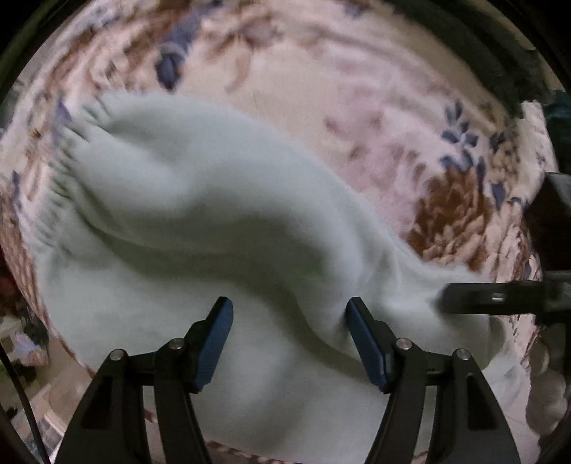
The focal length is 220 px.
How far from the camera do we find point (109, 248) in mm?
119

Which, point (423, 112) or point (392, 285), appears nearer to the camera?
point (392, 285)

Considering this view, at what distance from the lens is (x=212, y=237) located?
0.362 feet

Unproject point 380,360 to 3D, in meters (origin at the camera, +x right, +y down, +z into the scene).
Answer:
(0.035, 0.045, 0.069)

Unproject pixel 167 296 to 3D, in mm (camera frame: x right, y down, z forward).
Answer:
(-74, 34, 120)

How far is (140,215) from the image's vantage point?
0.318ft

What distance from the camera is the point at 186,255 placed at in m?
0.12

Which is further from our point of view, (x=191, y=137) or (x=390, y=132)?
(x=390, y=132)

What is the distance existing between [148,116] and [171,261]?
8.9 centimetres

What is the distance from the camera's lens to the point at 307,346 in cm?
12.8

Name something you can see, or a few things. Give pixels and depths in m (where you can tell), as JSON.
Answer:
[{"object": "floral blanket", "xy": [357, 100], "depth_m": 0.156}, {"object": "dark garment", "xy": [500, 61]}]

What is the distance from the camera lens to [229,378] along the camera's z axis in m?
0.12

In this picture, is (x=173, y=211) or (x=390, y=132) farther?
(x=390, y=132)

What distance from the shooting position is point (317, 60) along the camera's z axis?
0.15m

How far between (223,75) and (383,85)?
14.7 cm

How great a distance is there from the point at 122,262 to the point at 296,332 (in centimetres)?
12.7

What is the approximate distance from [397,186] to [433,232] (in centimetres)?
5.9

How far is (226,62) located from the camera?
0.463 ft
